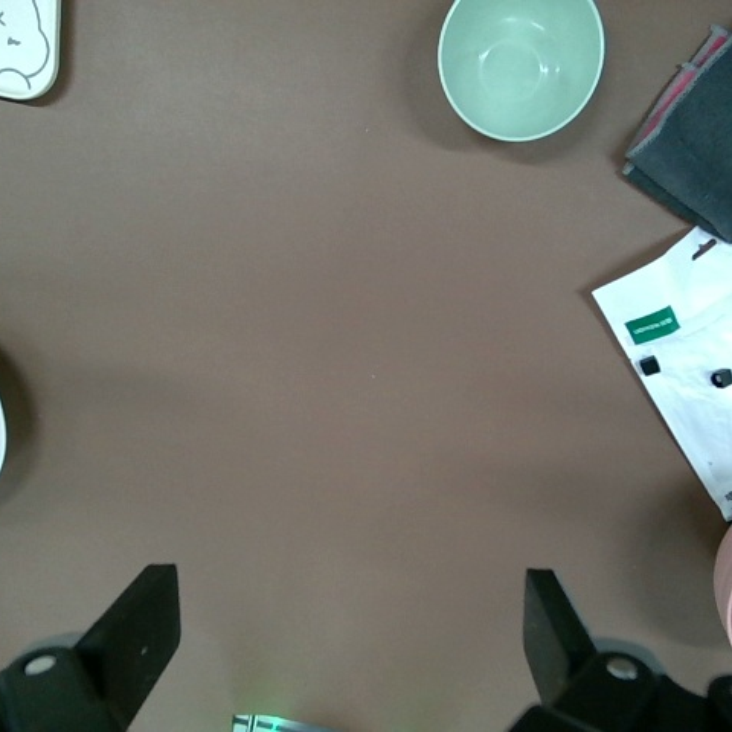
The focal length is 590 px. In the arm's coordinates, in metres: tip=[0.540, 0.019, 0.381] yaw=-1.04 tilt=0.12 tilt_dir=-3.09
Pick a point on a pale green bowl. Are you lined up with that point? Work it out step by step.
Pale green bowl: at (519, 60)
Going straight down, the gripper lands at: (403, 340)
Offset right in the picture: about 0.094 m
Offset up in the picture: about 0.229 m
Picture right, in the arm's axes = (cos(yaw), sin(yaw)) = (cos(-1.04), sin(-1.04)) = (0.506, -0.862)
Picture up, in the arm's axes = (-sin(yaw), cos(yaw)) = (0.862, 0.506)
Move = offset right * picture right + offset up * picture up = 0.094 * (0.506, -0.862) + 0.229 * (0.862, 0.506) = (0.245, 0.035) m
Goal = tip + move = (0.540, 0.019) + (0.245, 0.035) = (0.785, 0.054) m
Length of the move = sqrt(0.245^2 + 0.035^2) = 0.247 m
Lined up (within 0.02 m)? 0.247 >= 0.02, so no
